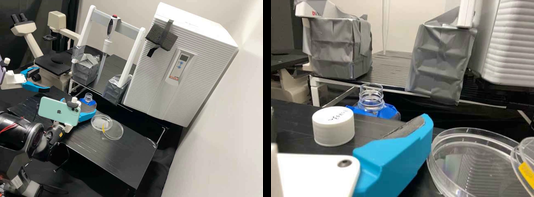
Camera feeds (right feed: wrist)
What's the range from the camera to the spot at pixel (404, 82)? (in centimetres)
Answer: 37.5 cm.
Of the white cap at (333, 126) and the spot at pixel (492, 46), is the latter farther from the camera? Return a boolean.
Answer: True
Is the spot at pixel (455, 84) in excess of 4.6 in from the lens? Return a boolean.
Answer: True
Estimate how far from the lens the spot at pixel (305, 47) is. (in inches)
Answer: 13.9 in.
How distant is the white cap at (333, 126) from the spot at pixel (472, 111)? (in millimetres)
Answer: 312 mm.
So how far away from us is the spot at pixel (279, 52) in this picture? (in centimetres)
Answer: 45.8 cm.
